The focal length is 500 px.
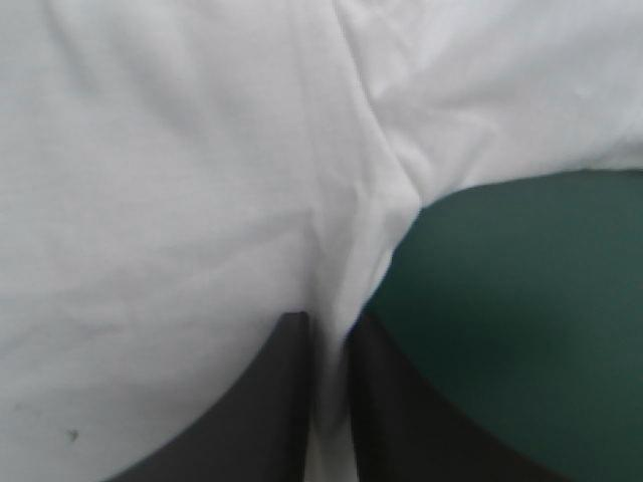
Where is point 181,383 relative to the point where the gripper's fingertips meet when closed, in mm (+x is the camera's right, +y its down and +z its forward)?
(-38, 11, 9)

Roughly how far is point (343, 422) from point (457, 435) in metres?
0.06

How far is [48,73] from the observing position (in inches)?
4.94

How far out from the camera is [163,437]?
133 mm

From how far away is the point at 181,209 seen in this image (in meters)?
0.13

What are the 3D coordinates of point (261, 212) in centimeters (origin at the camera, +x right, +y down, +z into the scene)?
(-1.5, -0.1, 12.4)

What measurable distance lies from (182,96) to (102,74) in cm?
2.1

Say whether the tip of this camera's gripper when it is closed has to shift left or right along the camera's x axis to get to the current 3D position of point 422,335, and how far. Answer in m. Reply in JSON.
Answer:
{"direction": "right", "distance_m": 0.023}

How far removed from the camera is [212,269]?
0.419 feet

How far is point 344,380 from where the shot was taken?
0.390 ft

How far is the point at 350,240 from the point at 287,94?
0.04 metres

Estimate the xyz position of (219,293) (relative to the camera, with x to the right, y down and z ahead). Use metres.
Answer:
(-0.026, 0.020, 0.128)

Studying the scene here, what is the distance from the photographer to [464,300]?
0.12 metres

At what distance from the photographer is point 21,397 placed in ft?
0.44

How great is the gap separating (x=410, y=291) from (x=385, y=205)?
0.070 feet

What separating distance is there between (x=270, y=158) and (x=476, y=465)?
81 mm

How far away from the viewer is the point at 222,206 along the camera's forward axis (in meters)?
0.12

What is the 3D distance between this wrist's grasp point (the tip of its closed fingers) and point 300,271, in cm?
2.0

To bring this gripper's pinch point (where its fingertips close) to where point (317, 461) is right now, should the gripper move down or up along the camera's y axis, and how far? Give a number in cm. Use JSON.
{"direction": "down", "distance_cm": 2.7}

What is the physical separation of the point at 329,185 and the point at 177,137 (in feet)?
0.13

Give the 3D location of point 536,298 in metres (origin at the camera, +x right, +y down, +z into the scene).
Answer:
(0.053, 0.020, 0.123)

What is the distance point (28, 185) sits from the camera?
12.8cm
